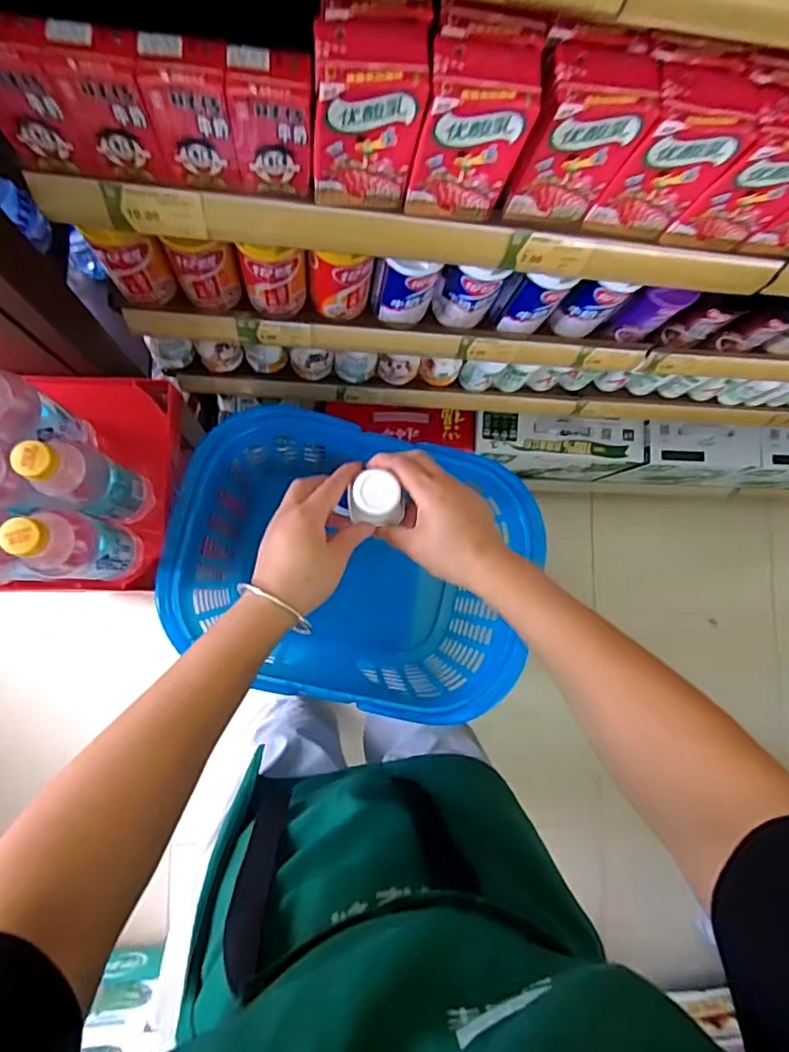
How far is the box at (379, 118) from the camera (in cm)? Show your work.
Opposite edges: (377, 3), (371, 208)
Physical size ≈ 13.6 cm
Size in pixels = √((377 - 371)² + (208 - 3)²) = 205 px
Focal length ≈ 570 px
Depth = focal length · physical size / size in pixels = 570 · 13.6 / 205 = 37.8 cm
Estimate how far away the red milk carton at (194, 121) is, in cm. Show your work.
Opposite edges: (178, 36), (194, 188)
Physical size ≈ 10.0 cm
Size in pixels = √((194 - 178)² + (188 - 36)²) = 153 px
Depth = focal length · physical size / size in pixels = 570 · 10.0 / 153 = 37.3 cm
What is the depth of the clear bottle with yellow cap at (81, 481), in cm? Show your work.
Opposite edges: (10, 448), (153, 506)
Physical size ≈ 14.9 cm
Size in pixels = √((153 - 10)² + (506 - 448)²) = 154 px
Depth = focal length · physical size / size in pixels = 570 · 14.9 / 154 = 55.1 cm
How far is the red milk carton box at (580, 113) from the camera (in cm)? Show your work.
Opposite edges: (614, 30), (561, 225)
Physical size ≈ 13.9 cm
Size in pixels = √((614 - 561)² + (225 - 30)²) = 202 px
Depth = focal length · physical size / size in pixels = 570 · 13.9 / 202 = 39.2 cm
